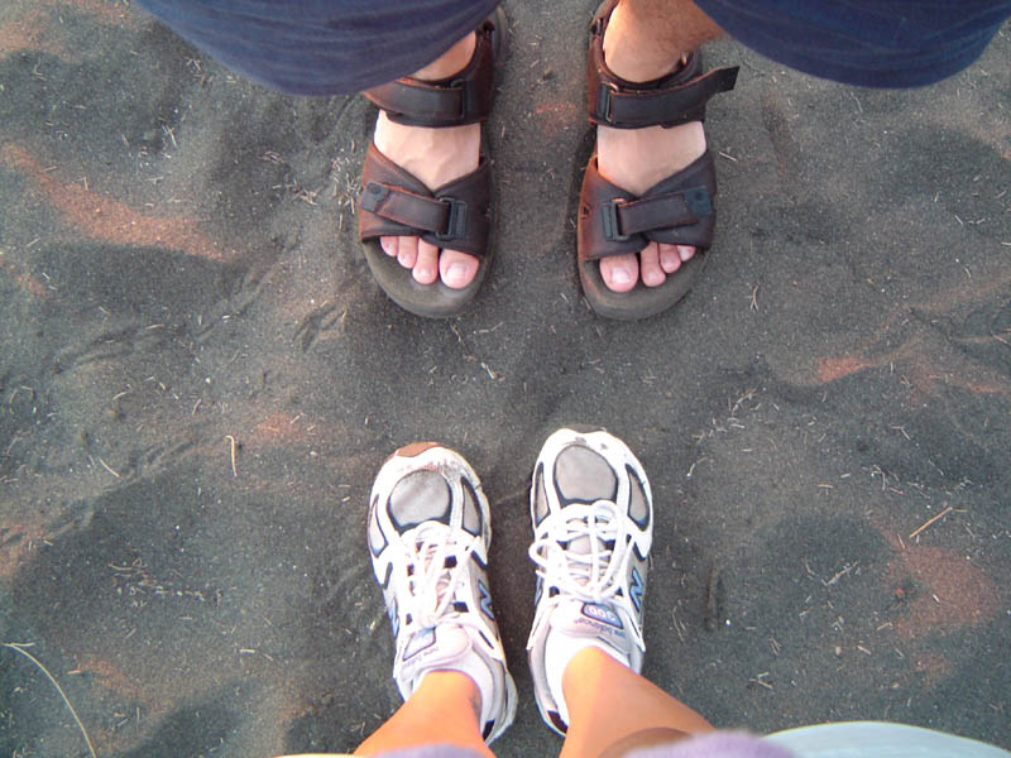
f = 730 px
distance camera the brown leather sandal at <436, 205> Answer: approx. 588 mm
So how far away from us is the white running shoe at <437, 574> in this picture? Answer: approx. 598 mm
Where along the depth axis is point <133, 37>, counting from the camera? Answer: approx. 650 mm
